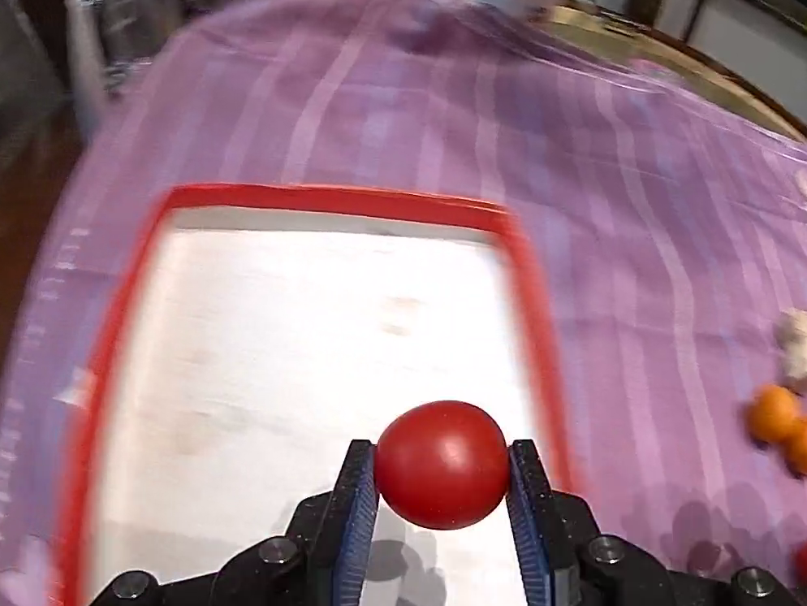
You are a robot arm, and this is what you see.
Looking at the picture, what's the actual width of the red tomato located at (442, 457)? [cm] 3.1 centimetres
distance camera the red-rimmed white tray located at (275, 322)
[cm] 24.1 centimetres
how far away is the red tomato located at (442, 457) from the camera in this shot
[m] 0.107 metres
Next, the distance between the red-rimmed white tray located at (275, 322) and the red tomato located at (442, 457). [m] 0.161 metres
